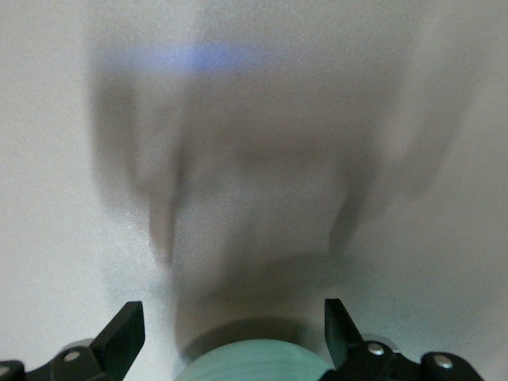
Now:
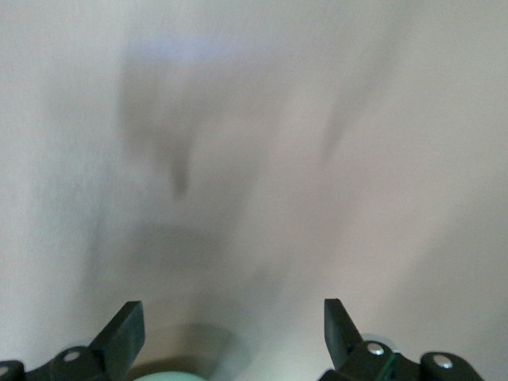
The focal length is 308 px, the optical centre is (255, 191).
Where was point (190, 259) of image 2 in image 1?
[264, 158]
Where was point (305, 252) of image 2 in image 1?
[467, 138]
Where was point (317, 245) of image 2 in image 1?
[492, 124]
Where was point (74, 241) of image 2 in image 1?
[81, 131]
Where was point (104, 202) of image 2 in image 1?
[108, 53]
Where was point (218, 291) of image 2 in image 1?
[315, 217]
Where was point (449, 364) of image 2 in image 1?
on the gripper
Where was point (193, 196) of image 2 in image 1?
[254, 26]
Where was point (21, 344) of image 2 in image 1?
[59, 291]
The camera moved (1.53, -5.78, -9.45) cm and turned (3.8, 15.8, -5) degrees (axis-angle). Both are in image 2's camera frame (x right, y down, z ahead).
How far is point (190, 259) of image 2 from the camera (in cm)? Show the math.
In image 1: (264, 158)
Lens distortion: small
Corrected for the turn = (264, 158) rotated by (-3.8, -15.8, 5) degrees = (180, 175)
Disparity in y = 175 - 259 = -84 px
Pixels from centre = 175 - 191 = -16 px
Depth = (focal length * move down - pixels from centre * move ahead) / disparity = (308 * (-5.78) - (-16) * (-9.45)) / (-84) = (-1780.24 - 151.2) / (-84) = -1931.44 / (-84) = 23.0 cm
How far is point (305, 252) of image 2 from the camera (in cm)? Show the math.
In image 1: (467, 138)
Lens distortion: small
Corrected for the turn = (467, 138) rotated by (-3.8, -15.8, 5) degrees = (361, 177)
Disparity in y = 177 - 252 = -75 px
Pixels from centre = 177 - 191 = -14 px
Depth = (focal length * move down - pixels from centre * move ahead) / disparity = (308 * (-5.78) - (-14) * (-9.45)) / (-75) = (-1780.24 - 132.3) / (-75) = -1912.54 / (-75) = 25.5 cm
